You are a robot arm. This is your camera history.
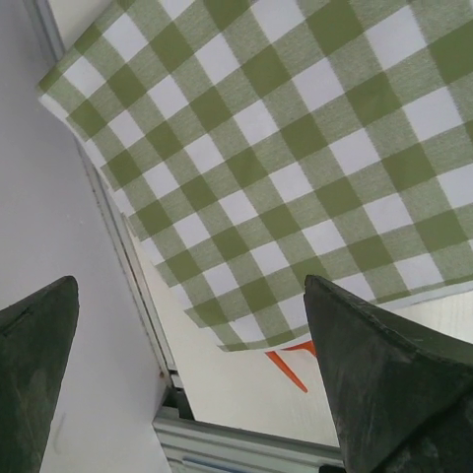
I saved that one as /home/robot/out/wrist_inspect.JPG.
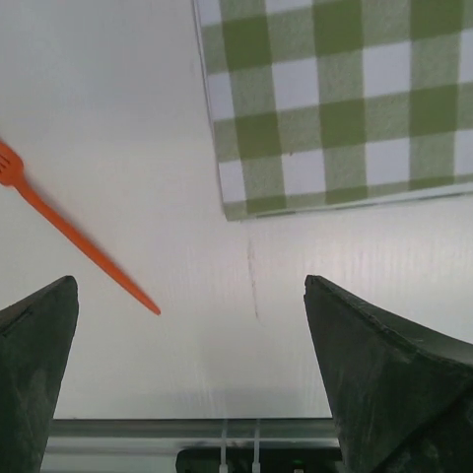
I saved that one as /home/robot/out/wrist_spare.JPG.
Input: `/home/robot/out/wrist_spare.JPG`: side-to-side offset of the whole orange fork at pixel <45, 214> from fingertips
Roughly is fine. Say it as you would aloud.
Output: Left: ten centimetres.
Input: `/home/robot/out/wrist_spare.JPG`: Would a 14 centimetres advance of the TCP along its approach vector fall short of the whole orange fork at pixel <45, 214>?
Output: No.
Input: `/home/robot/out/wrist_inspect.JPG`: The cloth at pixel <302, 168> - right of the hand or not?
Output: Yes.
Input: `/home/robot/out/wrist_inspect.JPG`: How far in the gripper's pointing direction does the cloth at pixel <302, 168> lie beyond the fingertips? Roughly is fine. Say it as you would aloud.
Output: Thirteen centimetres.
